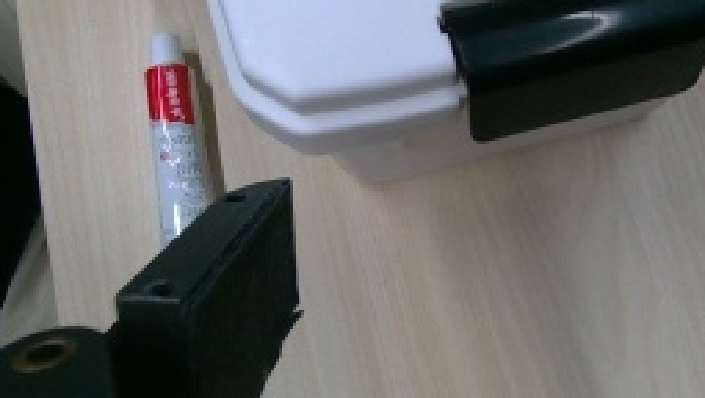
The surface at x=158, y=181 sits 28.4 cm from the camera.
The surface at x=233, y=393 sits 7.9 cm from the camera.
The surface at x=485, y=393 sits 26.6 cm from the camera.
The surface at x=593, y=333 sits 26.4 cm from the camera.
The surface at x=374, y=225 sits 28.4 cm from the camera.
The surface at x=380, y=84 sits 14.2 cm from the camera.
